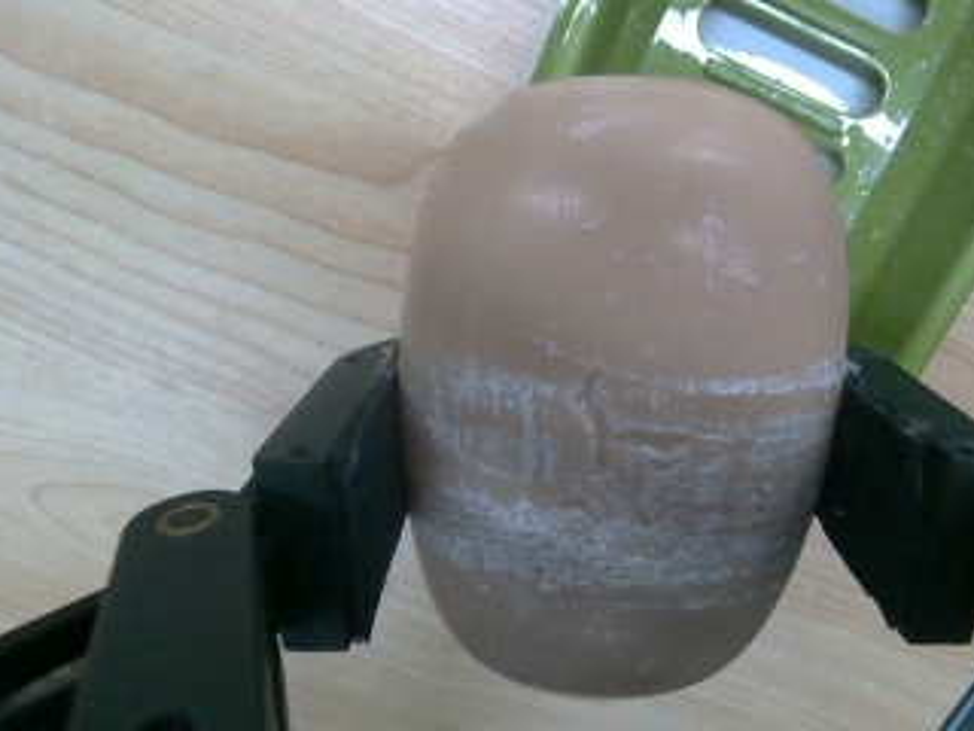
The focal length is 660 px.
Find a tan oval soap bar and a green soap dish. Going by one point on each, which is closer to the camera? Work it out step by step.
Tan oval soap bar: pixel (625, 309), depth ≈ 6.6 cm
Green soap dish: pixel (938, 89), depth ≈ 13.7 cm
Depths: 6.6 < 13.7
Closer: tan oval soap bar
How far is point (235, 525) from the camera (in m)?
0.065
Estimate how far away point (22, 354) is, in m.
0.171
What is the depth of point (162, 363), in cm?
17.0
